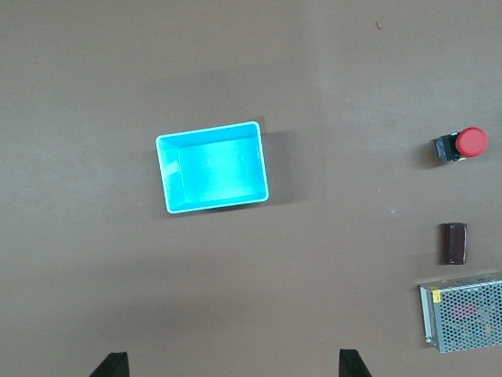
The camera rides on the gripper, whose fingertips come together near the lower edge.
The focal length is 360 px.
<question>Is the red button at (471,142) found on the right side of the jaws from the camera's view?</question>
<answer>yes</answer>
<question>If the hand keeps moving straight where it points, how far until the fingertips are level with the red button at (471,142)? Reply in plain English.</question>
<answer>Only counting the approach direction, the red button at (471,142) is forward of the fingertip plane by 310 millimeters.</answer>
